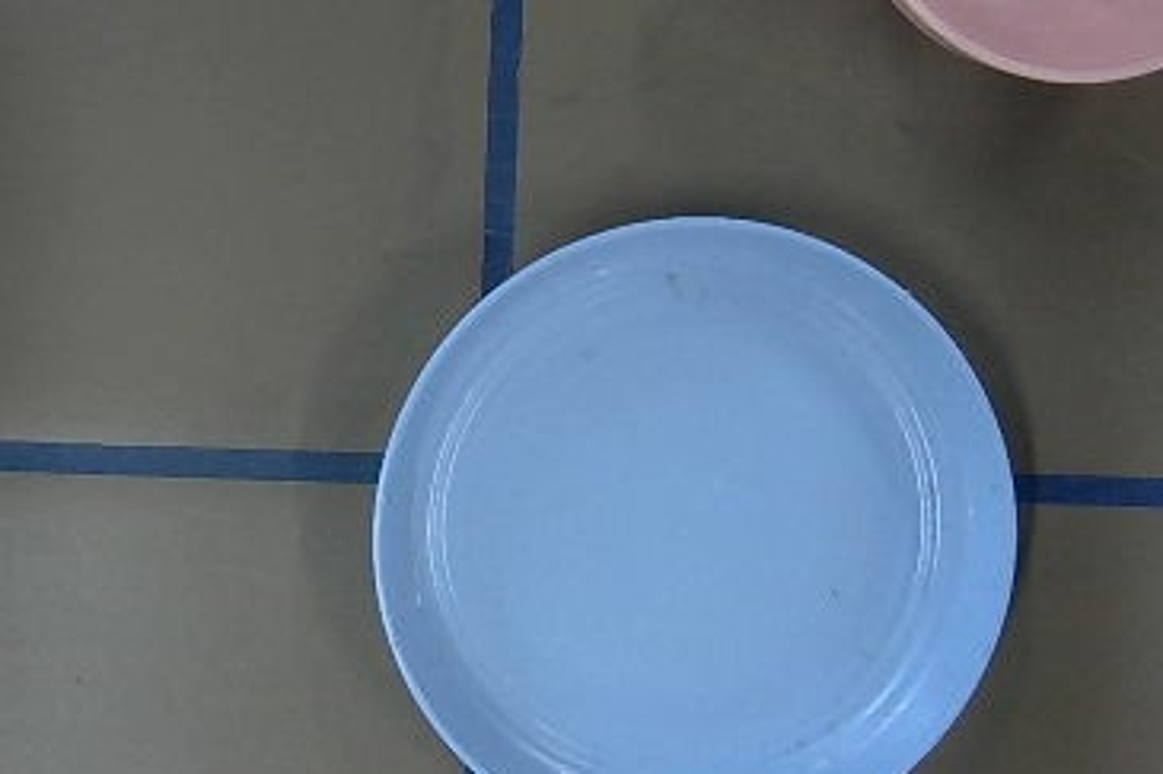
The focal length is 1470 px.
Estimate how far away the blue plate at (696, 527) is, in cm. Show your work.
True span ~ 20.3 cm
Edges: (374, 536), (1018, 536)
Span in the image = 1018 - 374 = 644 px
Depth = focal length * true span / span in the image = 1470 * 20.3 / 644 = 46.3 cm
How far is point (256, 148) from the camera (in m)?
0.47
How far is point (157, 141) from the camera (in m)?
0.47
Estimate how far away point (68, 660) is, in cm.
48.2
